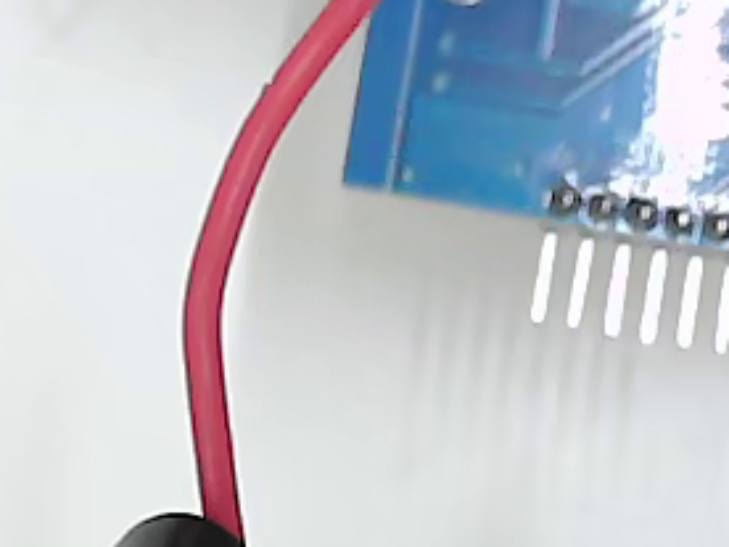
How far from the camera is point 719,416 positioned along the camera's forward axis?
0.313m

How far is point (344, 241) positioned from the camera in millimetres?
315

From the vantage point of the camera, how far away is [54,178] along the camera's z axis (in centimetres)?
31.6

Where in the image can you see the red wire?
(212, 318)

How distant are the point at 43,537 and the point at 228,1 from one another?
10.0cm

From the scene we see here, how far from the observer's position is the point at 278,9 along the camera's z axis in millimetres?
318

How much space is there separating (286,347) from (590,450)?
0.181ft

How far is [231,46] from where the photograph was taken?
1.041ft

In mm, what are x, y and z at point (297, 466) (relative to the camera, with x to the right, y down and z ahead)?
(-12, 33, 313)

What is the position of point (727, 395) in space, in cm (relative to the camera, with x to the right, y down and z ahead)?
(6.3, 2.2, 31.3)

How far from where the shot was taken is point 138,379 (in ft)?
1.028

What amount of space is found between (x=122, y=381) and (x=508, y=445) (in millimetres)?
67

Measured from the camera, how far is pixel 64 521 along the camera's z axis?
0.312m

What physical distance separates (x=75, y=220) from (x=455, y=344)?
2.73 inches

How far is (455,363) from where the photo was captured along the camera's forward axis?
0.314m
